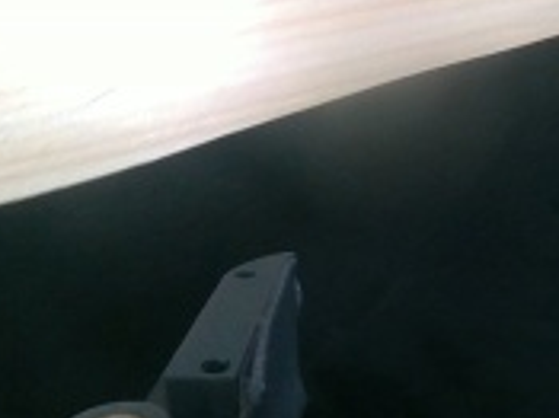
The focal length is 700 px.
depth difference (pixel (x=480, y=189) farther than pixel (x=228, y=346)):
0.08 meters.
estimated 3D distance, pixel (x=228, y=346) to pixel (x=522, y=71):
0.14 meters.
estimated depth of pixel (x=522, y=374):
0.12 meters.
pixel (x=522, y=374)–pixel (x=279, y=52) distance:
0.11 meters.
pixel (x=279, y=52) depth:
0.19 meters.
pixel (x=352, y=7) distance to camera:
0.21 meters.
pixel (x=269, y=62) z-depth:
0.19 meters.
camera range to pixel (x=522, y=71):
0.19 meters.
